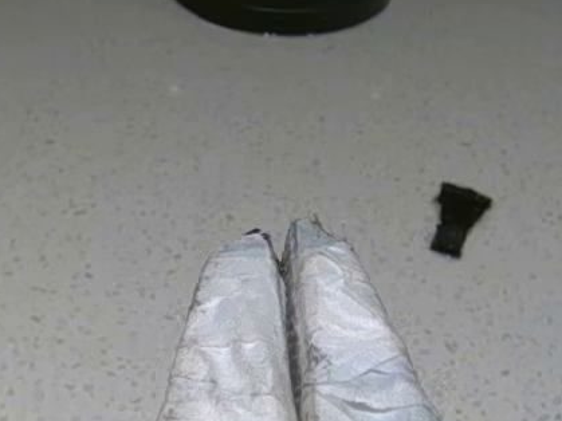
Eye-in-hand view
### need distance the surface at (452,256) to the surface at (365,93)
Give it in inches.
5.1 inches

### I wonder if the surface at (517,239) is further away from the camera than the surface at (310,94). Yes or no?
no

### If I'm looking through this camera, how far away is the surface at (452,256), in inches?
15.0 inches

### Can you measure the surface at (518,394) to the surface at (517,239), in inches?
3.5 inches

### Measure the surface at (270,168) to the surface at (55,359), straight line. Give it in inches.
5.9 inches

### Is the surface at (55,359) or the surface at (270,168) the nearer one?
the surface at (55,359)

